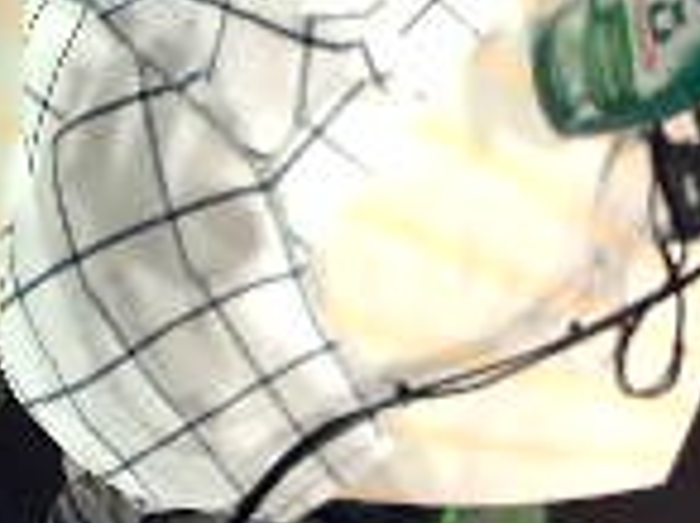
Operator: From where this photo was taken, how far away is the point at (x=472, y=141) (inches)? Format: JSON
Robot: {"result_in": 8.9}
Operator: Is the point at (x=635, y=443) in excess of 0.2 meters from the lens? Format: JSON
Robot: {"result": true}
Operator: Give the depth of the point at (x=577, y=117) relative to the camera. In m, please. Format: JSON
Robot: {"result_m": 0.198}
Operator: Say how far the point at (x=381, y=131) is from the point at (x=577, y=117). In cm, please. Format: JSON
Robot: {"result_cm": 12.1}
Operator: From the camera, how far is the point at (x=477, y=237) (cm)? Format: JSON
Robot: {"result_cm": 24.0}
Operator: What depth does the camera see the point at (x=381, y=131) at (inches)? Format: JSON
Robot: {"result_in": 8.5}
